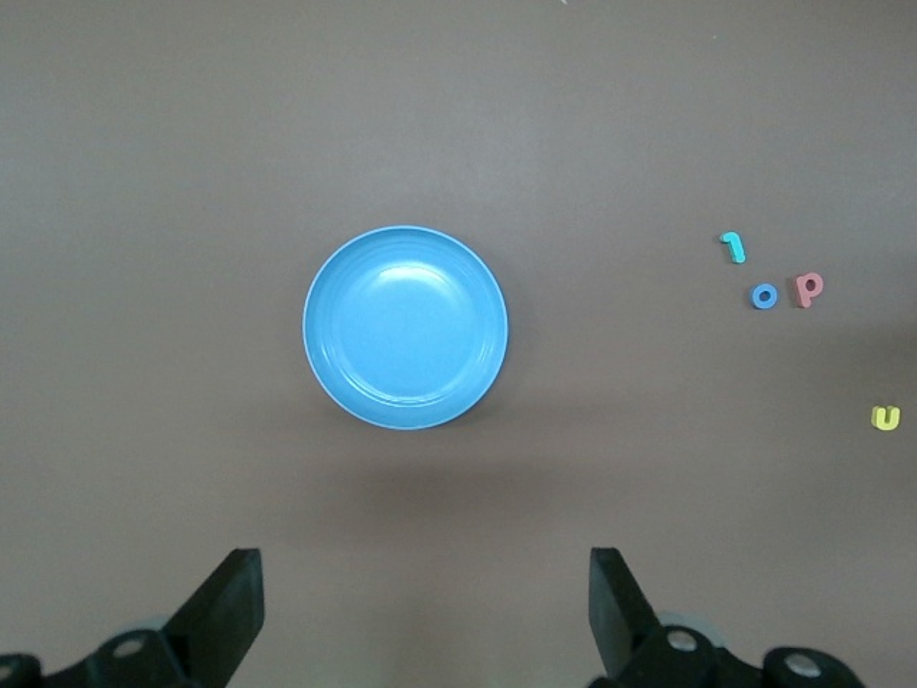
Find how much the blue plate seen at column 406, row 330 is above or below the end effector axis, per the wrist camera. 4.7cm up relative to the gripper axis.
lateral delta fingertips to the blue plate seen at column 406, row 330 Roughly 4.7cm to the left.
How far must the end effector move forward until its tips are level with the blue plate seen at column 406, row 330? It's 39.5cm.
